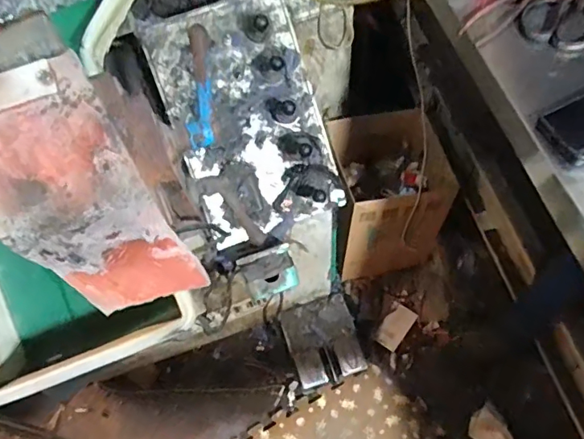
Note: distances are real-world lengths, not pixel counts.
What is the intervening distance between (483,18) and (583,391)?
30.31 inches

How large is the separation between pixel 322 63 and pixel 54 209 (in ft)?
2.787

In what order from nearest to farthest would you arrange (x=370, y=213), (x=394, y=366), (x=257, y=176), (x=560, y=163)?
(x=560, y=163), (x=257, y=176), (x=370, y=213), (x=394, y=366)

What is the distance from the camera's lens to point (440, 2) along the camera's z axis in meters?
0.784

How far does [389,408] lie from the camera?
4.069ft

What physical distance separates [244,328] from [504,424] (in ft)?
2.240

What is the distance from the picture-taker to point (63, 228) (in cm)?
39.1

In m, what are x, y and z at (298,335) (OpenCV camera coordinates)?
(0.015, 0.298, 1.309)

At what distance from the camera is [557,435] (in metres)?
1.167

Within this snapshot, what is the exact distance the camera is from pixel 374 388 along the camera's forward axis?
1.268 metres

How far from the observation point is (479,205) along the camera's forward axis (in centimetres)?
129.6

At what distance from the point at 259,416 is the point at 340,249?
463mm

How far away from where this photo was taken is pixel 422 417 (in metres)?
1.223

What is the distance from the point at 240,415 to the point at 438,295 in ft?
1.973

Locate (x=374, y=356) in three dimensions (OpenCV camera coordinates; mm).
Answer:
(211, 352, 1311)

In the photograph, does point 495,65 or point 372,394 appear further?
point 372,394

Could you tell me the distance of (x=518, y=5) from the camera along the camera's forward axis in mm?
732

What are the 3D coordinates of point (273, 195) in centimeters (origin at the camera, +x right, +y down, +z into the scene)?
(-2.9, -3.7, 81.7)

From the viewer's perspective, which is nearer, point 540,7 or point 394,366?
point 540,7

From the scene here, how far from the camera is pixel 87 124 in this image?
39.4 centimetres

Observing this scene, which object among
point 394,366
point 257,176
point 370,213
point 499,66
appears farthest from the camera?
point 394,366

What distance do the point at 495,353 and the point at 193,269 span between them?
996 mm

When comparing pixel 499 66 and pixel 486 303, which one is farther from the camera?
pixel 486 303
